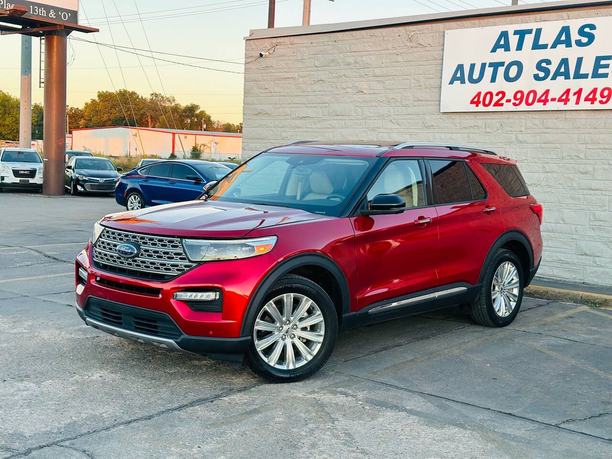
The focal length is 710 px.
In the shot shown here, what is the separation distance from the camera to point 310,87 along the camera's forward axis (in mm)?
12219

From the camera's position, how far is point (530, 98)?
10.2 meters

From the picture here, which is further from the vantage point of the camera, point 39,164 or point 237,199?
point 39,164

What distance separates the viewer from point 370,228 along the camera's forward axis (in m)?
5.84

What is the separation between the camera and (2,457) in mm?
3805

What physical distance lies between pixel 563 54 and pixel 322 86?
13.0ft

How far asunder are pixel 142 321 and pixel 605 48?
24.6 feet

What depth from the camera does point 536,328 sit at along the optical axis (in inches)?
297

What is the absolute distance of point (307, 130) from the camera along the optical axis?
12266 mm

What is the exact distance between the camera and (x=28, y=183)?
27.5m

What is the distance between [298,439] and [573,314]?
523 centimetres

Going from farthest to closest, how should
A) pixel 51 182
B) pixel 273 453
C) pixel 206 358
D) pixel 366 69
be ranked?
pixel 51 182 → pixel 366 69 → pixel 206 358 → pixel 273 453

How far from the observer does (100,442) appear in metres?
4.04

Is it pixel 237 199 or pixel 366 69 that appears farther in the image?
pixel 366 69

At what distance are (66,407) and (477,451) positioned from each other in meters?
2.59

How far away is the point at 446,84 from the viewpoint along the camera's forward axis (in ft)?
35.7

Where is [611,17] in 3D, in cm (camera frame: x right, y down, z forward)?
(406, -282, 946)

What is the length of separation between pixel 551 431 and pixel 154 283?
2.81 m

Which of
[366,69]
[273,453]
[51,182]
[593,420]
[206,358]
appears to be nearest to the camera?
[273,453]

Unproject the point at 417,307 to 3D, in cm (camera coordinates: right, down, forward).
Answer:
(99, 69, 635)

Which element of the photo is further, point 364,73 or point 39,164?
point 39,164

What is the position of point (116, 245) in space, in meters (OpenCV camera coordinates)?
(-1.40, 0.12, 5.28)

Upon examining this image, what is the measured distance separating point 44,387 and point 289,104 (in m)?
8.32
